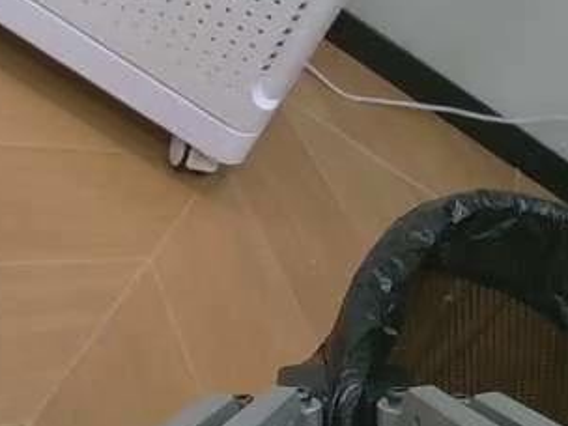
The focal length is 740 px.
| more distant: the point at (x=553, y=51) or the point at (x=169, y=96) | the point at (x=553, y=51) |
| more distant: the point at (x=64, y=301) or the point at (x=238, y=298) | the point at (x=238, y=298) |
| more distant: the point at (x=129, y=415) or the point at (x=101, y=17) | the point at (x=101, y=17) |
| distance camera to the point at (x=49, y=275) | 24.5in |
